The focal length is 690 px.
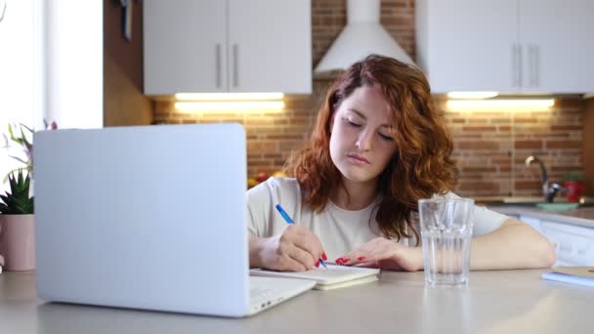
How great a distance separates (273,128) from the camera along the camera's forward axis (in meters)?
4.26

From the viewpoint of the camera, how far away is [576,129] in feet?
14.4

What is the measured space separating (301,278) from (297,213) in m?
0.70

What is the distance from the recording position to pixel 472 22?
396 centimetres

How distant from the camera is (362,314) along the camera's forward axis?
0.95m

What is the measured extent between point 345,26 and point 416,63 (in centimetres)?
49

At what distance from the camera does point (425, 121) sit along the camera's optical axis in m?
1.76

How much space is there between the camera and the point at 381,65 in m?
1.80

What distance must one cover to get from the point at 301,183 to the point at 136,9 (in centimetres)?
224

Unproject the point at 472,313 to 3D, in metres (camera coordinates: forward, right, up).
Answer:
(0.97, 0.24, -0.20)

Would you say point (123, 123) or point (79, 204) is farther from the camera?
point (123, 123)

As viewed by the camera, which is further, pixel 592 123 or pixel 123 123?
pixel 592 123

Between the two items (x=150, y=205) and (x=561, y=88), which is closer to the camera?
(x=150, y=205)

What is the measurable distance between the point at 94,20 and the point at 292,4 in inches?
49.7

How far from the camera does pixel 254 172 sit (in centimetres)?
424

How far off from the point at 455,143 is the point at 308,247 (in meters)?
3.21

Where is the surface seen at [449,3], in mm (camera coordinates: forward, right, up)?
(3971, 875, 936)

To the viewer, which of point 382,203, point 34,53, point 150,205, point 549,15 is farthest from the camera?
point 549,15

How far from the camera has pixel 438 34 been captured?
3971mm

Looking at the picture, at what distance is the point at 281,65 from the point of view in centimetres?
388

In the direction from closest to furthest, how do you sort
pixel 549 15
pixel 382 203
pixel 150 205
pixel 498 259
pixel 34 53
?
pixel 150 205 → pixel 498 259 → pixel 382 203 → pixel 34 53 → pixel 549 15

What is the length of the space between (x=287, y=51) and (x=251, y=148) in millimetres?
686

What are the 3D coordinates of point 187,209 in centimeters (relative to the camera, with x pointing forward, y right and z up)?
(93, -15, -6)
